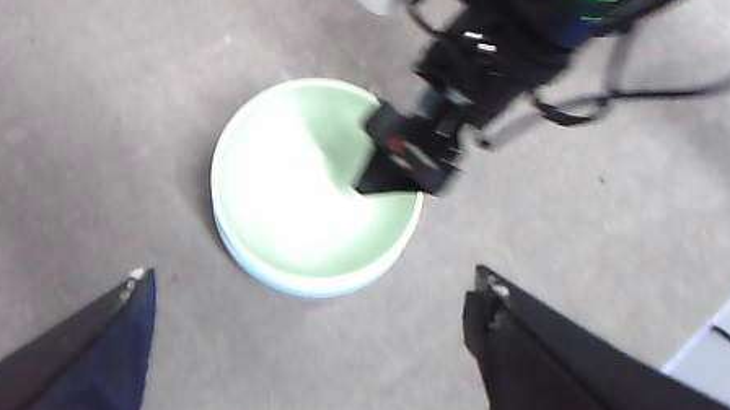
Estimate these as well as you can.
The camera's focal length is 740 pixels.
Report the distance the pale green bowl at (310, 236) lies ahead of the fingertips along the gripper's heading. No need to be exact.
0.36 m
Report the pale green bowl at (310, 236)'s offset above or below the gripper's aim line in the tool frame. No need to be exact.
down: 0.17 m
